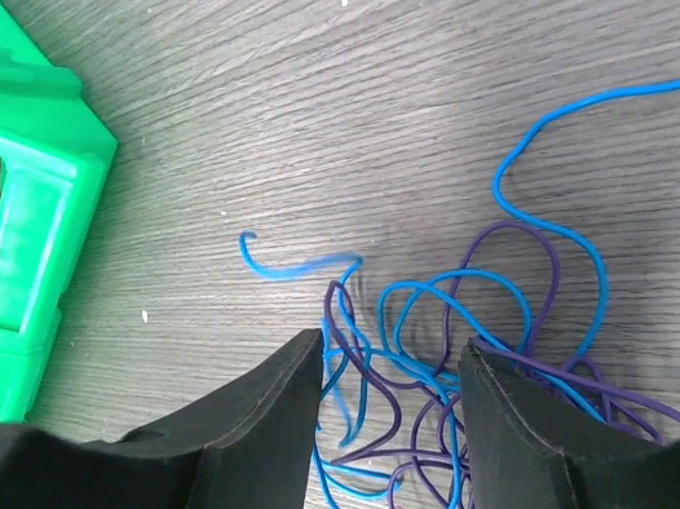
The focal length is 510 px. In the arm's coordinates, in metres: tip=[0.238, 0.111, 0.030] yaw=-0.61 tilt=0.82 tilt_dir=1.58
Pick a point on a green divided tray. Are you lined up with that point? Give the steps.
Green divided tray: at (53, 145)
Going straight down, the gripper lands at: (419, 331)
Offset right in the picture ~ -0.130 m
Offset up in the picture ~ 0.059 m
Picture right, in the arm's axes = (cos(yaw), sin(yaw)) = (cos(-0.61), sin(-0.61)) = (0.820, -0.573)
Picture up, in the arm's axes = (-sin(yaw), cos(yaw)) = (0.573, 0.820)
Move = offset right * picture right + offset up * picture up = -0.130 * (0.820, -0.573) + 0.059 * (0.573, 0.820) = (-0.073, 0.123) m
Goal = tip + move = (0.238, 0.111) + (-0.073, 0.123) = (0.165, 0.234) m
Distance to move = sqrt((-0.073)**2 + 0.123**2) = 0.143 m
Lined up (within 0.02 m)? 0.143 >= 0.02, so no
